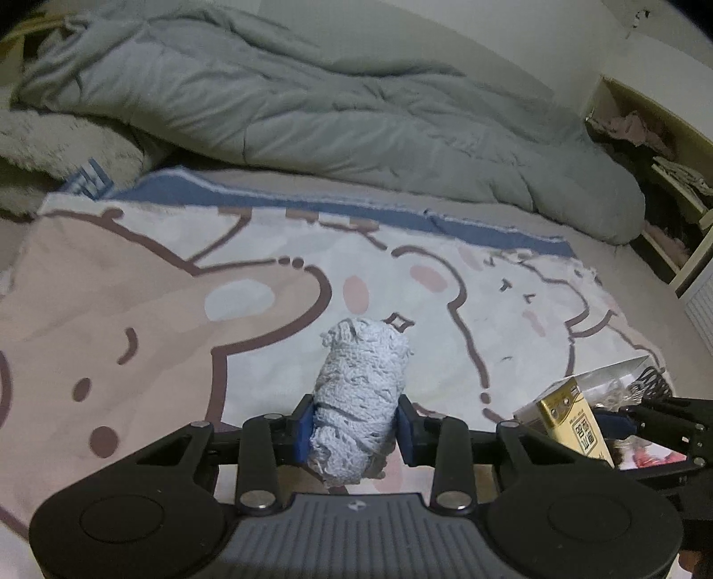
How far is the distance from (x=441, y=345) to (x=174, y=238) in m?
0.301

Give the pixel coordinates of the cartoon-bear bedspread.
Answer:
(156, 321)

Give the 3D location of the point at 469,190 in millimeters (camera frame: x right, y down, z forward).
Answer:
(244, -286, 637)

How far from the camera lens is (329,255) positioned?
35.6cm

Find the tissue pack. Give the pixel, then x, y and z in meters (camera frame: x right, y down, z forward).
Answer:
(575, 418), at (0.134, 0.057, 0.164)

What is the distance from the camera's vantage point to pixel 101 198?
29.1 cm

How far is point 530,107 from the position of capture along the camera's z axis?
81.3cm

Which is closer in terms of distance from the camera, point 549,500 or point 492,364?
point 549,500

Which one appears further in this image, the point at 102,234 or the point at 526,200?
the point at 526,200

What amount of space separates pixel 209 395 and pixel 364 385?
0.498 ft

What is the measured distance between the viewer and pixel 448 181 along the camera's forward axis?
0.610m

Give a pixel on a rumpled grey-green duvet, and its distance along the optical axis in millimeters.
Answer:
(334, 102), 514 millimeters

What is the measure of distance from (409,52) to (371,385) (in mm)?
1078

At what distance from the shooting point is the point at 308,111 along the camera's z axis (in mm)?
482

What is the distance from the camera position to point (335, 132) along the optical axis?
49.7cm

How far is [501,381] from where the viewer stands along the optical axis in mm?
324

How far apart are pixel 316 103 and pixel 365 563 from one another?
24.43 inches

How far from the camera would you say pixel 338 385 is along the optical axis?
13.5 centimetres

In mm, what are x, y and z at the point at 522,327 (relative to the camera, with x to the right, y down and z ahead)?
(220, 2, 397)
